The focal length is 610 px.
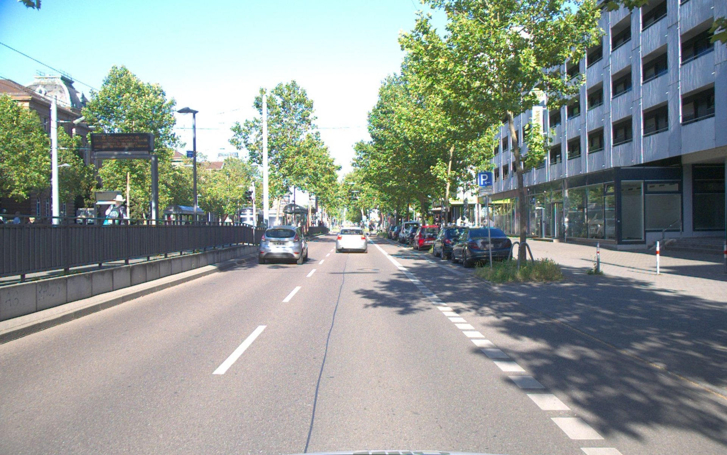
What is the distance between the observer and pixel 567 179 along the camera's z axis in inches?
1563

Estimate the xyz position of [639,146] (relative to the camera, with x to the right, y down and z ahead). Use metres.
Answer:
(15.07, -4.10, 34.08)

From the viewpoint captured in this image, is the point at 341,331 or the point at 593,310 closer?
the point at 341,331

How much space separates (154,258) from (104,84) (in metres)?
36.3

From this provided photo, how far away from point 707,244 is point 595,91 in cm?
1892

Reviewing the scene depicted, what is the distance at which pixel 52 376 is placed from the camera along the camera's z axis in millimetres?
5822

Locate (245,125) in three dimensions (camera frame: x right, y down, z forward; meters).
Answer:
(-9.34, -7.01, 45.95)

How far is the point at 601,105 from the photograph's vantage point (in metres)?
39.2

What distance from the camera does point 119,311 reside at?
999 cm

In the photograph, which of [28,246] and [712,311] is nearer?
[28,246]

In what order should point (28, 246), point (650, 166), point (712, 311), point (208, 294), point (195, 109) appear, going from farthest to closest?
point (650, 166) → point (195, 109) → point (208, 294) → point (712, 311) → point (28, 246)

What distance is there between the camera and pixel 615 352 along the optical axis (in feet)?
24.4

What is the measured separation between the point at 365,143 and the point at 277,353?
3643 centimetres

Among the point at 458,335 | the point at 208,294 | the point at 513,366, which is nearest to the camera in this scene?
the point at 513,366

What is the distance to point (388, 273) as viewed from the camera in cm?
1906

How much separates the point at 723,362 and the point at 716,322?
2.88 metres

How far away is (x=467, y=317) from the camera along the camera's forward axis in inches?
397

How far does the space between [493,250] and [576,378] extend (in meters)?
16.1

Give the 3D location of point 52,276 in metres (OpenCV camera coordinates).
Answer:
(-5.08, 0.81, 9.80)

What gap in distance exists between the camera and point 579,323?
9.56 meters

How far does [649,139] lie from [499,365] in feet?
99.5

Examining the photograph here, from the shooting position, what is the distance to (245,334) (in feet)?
27.2

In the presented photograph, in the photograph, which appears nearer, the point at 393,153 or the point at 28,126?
the point at 393,153
